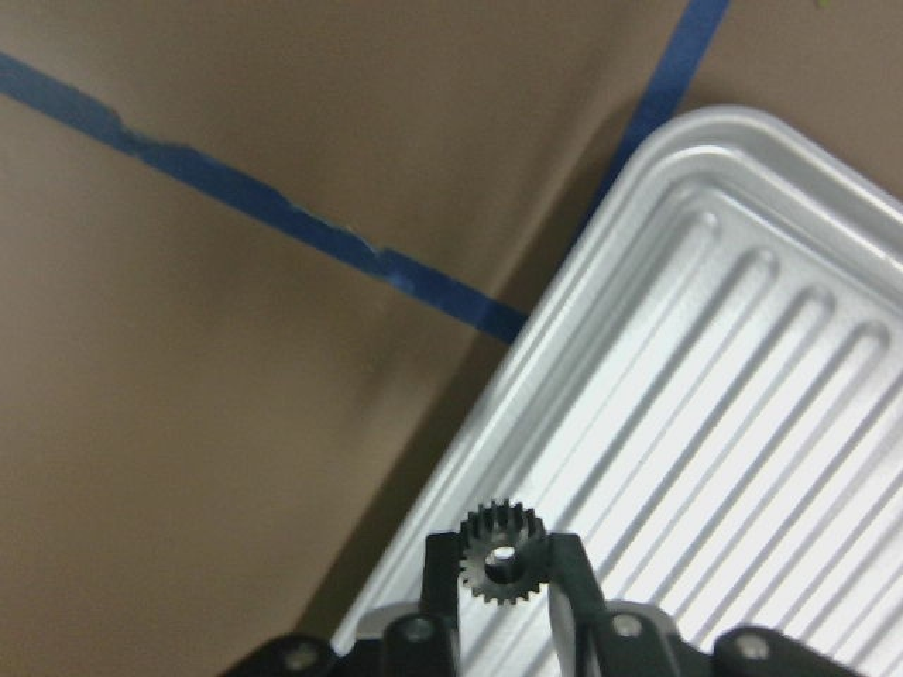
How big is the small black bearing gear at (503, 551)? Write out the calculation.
Physical size ≈ 2.1 cm
Opposite edges: (500, 503), (507, 602)
Size in pixels = √((507 − 500)² + (602 − 503)²) = 99 px
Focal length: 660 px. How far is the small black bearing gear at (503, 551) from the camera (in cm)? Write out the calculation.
Depth = focal length × physical size / size in pixels = 660 × 2.1 / 99 = 14.0 cm
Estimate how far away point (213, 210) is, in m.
0.18
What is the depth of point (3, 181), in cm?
18.3
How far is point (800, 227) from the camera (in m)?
0.18
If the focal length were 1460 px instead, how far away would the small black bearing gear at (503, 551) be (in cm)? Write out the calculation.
Depth = focal length × physical size / size in pixels = 1460 × 2.1 / 99 = 31.0 cm
